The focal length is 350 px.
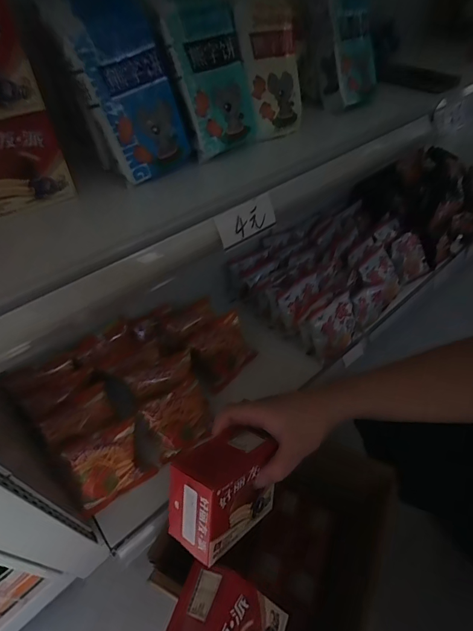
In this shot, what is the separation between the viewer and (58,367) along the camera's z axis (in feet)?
2.263

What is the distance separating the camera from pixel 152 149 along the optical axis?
0.379 metres

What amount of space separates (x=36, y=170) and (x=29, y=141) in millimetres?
27

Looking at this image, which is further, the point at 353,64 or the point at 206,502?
the point at 353,64

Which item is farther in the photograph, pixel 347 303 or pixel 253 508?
pixel 347 303

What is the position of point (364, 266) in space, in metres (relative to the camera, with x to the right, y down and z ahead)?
(0.348, -0.132, 0.960)

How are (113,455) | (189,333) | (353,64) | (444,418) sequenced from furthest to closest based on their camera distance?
(189,333) → (113,455) → (353,64) → (444,418)

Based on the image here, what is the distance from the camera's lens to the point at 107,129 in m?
0.354

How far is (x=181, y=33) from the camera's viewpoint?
35.8cm

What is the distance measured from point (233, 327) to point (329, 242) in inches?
15.98

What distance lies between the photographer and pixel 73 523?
554mm

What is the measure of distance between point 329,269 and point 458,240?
0.614 metres

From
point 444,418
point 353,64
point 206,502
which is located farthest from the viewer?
point 353,64

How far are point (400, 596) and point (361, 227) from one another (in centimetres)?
87.6

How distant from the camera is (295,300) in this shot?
86.0 cm

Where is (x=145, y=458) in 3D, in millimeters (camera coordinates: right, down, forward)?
(-182, 285, 703)

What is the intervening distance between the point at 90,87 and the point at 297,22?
0.345 meters

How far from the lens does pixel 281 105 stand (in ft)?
1.481

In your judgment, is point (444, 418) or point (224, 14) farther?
point (444, 418)

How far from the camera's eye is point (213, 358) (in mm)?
767

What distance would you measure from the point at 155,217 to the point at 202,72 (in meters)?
0.164

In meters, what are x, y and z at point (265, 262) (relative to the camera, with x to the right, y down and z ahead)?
(0.077, -0.142, 0.952)

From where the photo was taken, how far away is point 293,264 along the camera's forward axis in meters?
0.936
